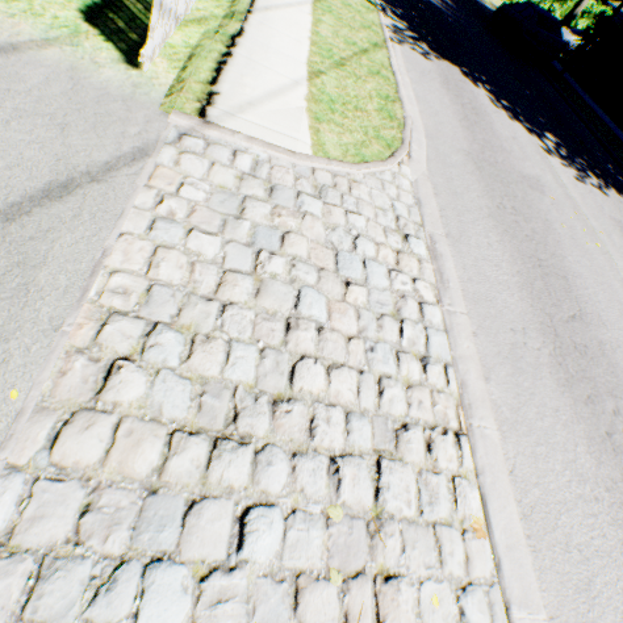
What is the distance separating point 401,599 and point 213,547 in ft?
3.98

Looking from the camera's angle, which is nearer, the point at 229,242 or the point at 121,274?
the point at 121,274

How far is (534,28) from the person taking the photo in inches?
676

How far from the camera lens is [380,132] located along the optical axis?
6.47 metres

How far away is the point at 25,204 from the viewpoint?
319 cm

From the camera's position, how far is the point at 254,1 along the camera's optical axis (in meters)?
7.45

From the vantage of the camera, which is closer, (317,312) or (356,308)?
(317,312)

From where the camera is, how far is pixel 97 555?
2.24 meters

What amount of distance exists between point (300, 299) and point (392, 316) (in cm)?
102

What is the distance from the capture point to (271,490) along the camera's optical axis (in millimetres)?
2738

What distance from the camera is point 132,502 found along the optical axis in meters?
2.42

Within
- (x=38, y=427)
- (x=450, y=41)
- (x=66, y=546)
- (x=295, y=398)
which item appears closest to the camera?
(x=66, y=546)

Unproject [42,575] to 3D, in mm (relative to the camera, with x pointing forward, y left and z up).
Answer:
(2118, 1275, -1241)

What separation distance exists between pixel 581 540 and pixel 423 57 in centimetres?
1124

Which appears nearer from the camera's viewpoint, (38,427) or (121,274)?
(38,427)

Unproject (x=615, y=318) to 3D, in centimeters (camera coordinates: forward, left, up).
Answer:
(641, -468, -9)

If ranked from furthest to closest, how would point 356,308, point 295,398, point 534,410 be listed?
point 534,410
point 356,308
point 295,398

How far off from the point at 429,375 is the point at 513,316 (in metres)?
1.93

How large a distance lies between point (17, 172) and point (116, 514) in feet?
8.92

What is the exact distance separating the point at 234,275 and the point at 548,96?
1675cm

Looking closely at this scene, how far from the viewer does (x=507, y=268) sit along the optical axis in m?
5.84

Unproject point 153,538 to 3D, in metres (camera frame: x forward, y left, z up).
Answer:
(2.36, 0.85, -1.20)

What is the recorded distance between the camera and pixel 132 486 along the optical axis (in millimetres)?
2458
